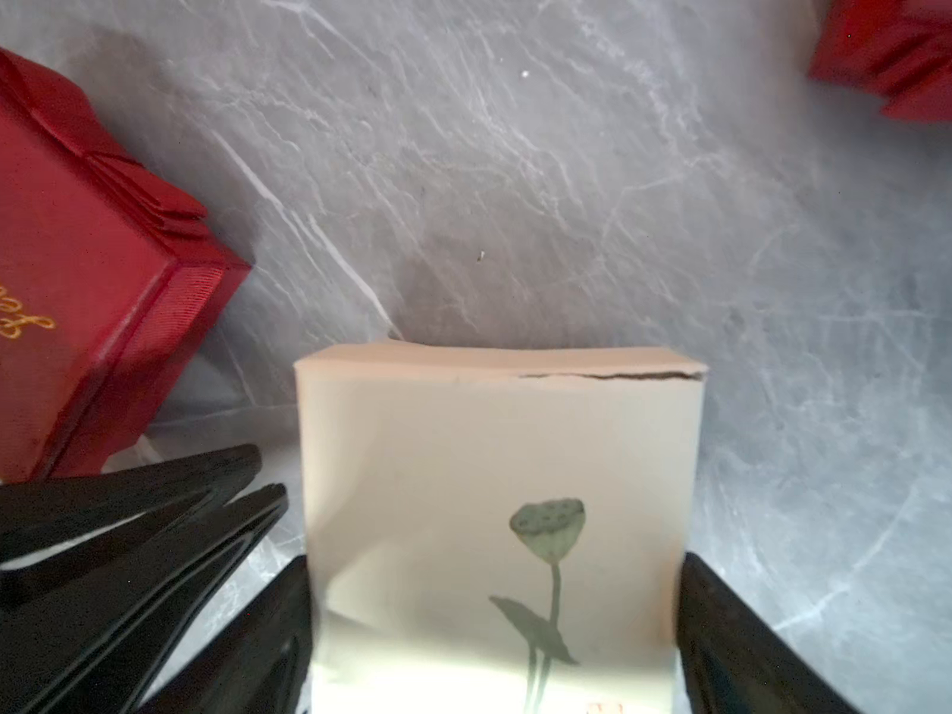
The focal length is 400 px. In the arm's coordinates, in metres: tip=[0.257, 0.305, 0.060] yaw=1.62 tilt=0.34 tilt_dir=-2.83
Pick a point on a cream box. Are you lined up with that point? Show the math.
Cream box: pixel (494, 469)
Where the gripper would land: (498, 576)
Offset right in the image ≈ -0.001 m
Offset up in the image ≈ 0.028 m
Image right, in the arm's axes = (cos(yaw), sin(yaw)) = (cos(1.62), sin(1.62)) = (-0.049, 0.999)
Image up, in the arm's axes = (-sin(yaw), cos(yaw)) = (-0.999, -0.049)
Move = offset right · image right + offset up · image up = -0.001 · (-0.049, 0.999) + 0.028 · (-0.999, -0.049) = (-0.028, -0.002) m
Target = tip + move = (0.257, 0.305) + (-0.028, -0.002) = (0.229, 0.303) m
Distance to move = √((-0.028)² + (-0.002)²) = 0.028 m
Lined up (within 0.02 m)? 0.028 ≥ 0.02, so no
